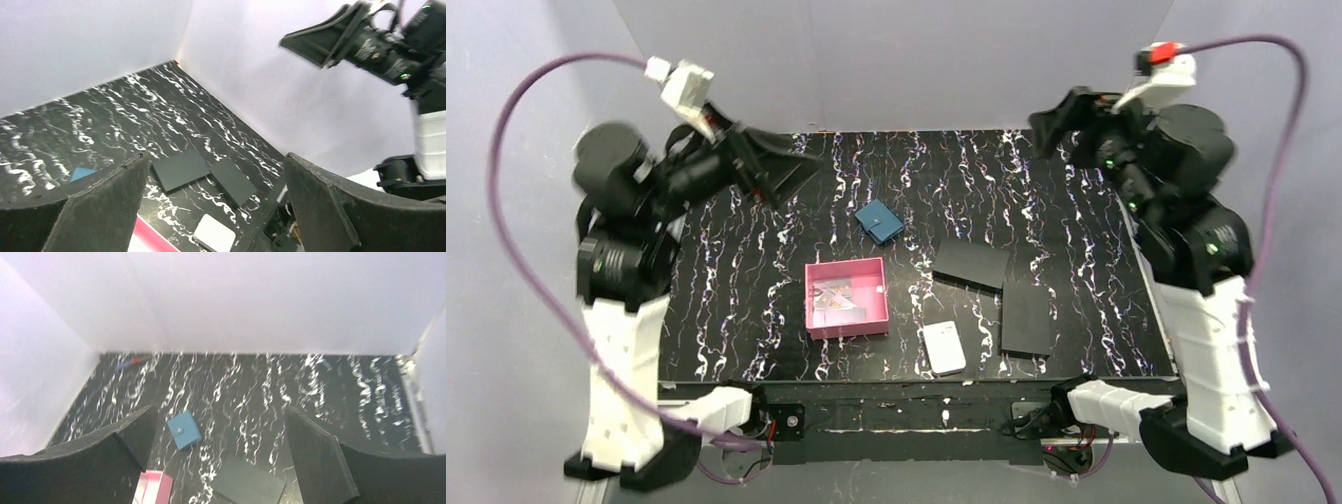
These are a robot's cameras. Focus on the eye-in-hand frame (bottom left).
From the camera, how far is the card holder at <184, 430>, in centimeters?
67.4
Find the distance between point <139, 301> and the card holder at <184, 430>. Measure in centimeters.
43.9
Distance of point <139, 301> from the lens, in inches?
29.0
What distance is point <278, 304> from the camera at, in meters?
0.636
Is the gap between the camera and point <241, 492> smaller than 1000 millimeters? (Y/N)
Y.
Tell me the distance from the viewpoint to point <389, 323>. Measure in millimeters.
607
